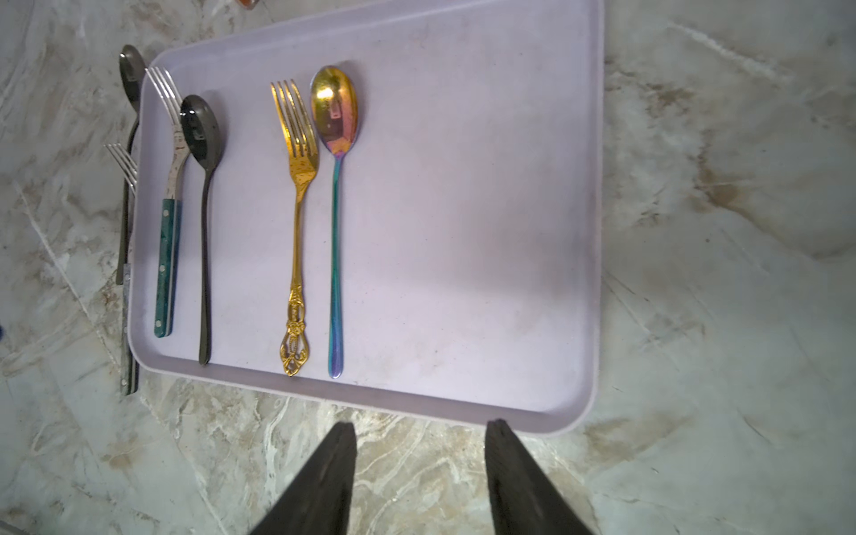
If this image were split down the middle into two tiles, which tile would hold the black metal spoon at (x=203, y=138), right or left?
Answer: left
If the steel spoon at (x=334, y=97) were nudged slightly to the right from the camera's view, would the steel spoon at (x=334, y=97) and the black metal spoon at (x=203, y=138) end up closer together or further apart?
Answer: further apart
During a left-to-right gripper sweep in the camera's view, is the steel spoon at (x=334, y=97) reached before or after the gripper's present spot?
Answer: before
